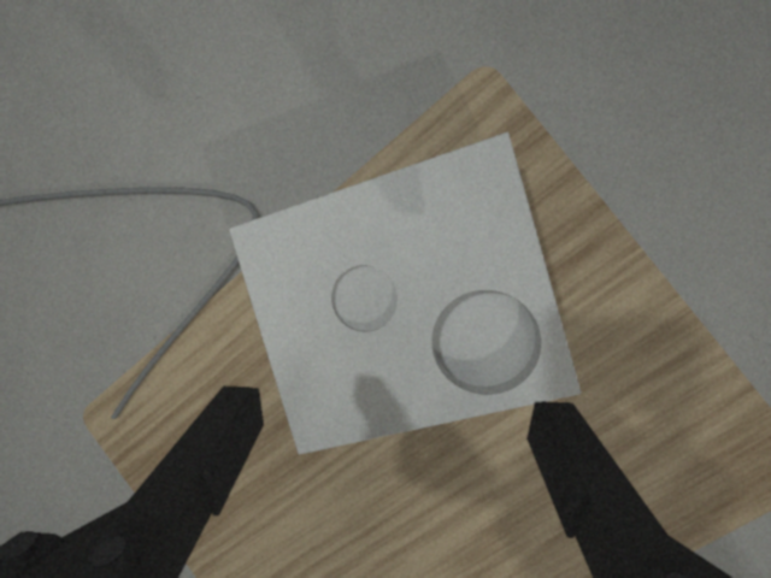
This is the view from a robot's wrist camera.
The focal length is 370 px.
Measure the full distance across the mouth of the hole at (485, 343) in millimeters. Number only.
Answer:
46
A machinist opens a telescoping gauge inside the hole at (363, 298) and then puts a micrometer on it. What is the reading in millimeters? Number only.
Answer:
31
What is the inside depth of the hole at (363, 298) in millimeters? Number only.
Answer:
3
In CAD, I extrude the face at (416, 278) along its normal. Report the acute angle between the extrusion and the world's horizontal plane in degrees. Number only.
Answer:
90
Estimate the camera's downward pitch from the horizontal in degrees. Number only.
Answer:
80
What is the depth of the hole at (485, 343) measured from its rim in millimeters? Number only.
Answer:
11
